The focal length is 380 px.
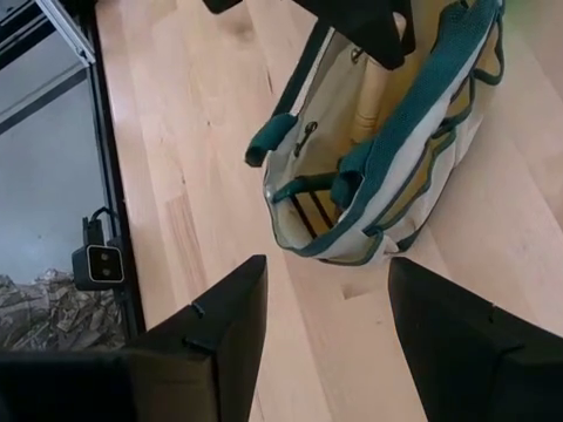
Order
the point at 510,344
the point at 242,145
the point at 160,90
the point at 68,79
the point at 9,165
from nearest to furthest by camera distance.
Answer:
the point at 510,344
the point at 242,145
the point at 160,90
the point at 68,79
the point at 9,165

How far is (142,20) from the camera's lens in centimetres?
53.9

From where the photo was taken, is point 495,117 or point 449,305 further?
point 495,117

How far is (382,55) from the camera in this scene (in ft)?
0.692

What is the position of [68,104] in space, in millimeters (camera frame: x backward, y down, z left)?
(-571, -157, 314)

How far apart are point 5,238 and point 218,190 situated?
6.387 ft

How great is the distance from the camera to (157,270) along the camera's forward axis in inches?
17.59

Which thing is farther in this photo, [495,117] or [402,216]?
[495,117]

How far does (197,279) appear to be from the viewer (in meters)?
0.421

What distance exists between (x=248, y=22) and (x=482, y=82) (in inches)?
12.44

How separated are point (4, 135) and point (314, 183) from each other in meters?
2.385

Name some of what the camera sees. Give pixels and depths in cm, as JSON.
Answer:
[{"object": "handle", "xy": [367, 108], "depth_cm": 22.3}]

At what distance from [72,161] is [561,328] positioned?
1.950 feet

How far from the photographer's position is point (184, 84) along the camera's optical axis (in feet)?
1.587

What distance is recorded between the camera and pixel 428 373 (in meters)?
0.082

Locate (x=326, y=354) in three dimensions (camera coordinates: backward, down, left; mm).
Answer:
(-348, 132, -42)

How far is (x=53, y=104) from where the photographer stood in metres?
0.588

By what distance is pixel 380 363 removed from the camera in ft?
1.075
